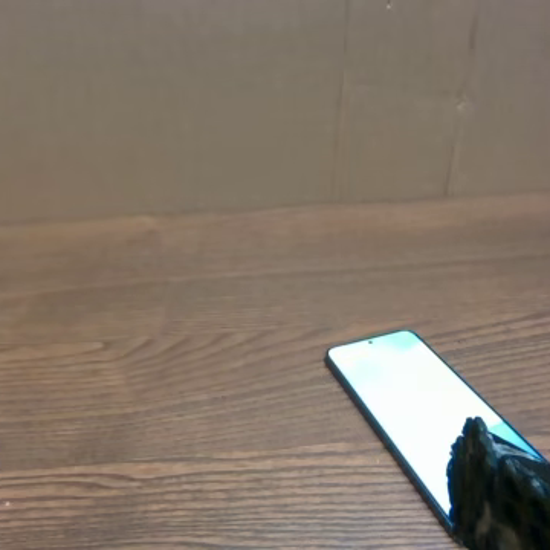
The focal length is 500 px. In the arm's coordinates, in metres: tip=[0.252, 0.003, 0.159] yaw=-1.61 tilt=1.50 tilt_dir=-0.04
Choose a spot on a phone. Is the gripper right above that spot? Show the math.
Phone: at (416, 402)
Where the gripper would land: below the image
Offset right in the image ≈ 0.121 m
Offset up in the image ≈ 0.172 m
Image right, in the arm's axes = (cos(yaw), sin(yaw)) = (cos(-1.61), sin(-1.61)) = (-0.039, -0.999)
Image up, in the arm's axes = (-sin(yaw), cos(yaw)) = (0.999, -0.039)
Move = offset right · image right + offset up · image up = 0.121 · (-0.039, -0.999) + 0.172 · (0.999, -0.039) = (0.167, -0.128) m
New position = tip + move = (0.252, 0.003) + (0.167, -0.128) = (0.419, -0.125) m
Distance to move = √(0.167² + (-0.128)²) = 0.210 m
Lined up (within 0.02 m)? 0.210 ≥ 0.02, so no
